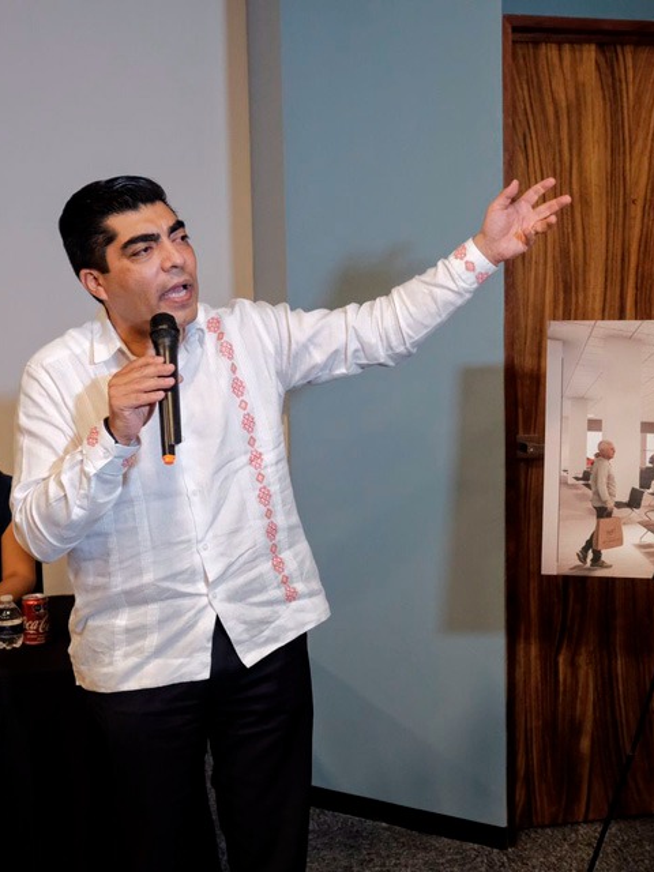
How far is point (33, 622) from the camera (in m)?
2.293
